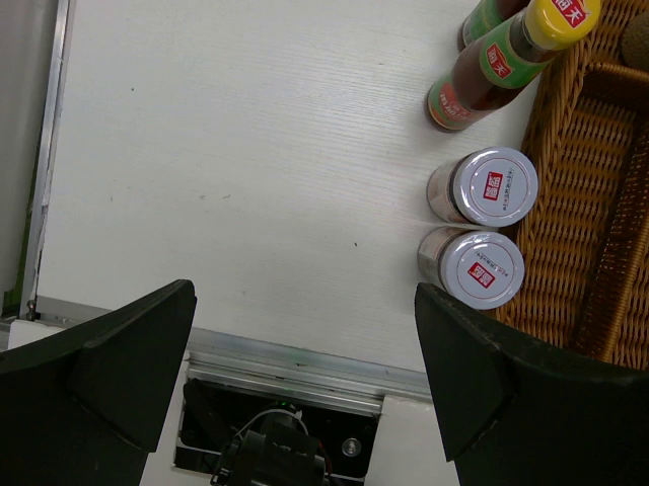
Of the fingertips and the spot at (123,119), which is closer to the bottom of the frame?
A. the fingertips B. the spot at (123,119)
A.
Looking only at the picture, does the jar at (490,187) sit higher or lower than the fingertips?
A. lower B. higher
B.
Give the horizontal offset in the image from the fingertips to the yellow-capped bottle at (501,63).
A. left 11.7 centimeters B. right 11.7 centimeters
B.
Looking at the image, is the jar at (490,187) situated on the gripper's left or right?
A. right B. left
A.
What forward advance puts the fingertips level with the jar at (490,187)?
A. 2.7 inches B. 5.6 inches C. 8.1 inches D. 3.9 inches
B.
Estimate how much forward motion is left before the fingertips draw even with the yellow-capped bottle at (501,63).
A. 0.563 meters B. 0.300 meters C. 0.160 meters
C.
